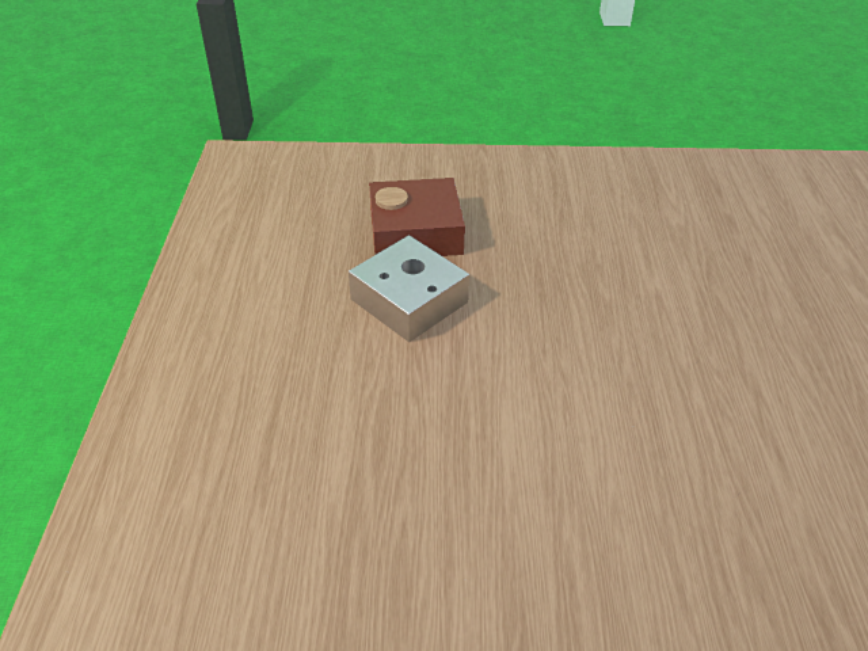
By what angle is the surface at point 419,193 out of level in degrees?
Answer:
0
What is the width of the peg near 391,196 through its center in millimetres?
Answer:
46
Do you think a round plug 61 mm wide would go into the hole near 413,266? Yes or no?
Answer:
No.
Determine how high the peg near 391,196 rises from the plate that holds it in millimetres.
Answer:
7
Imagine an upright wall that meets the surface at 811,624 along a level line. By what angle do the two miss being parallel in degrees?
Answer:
90
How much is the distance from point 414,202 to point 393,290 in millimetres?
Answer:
188
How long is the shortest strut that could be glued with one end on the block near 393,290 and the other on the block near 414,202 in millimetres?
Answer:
11
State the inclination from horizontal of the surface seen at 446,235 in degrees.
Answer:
90
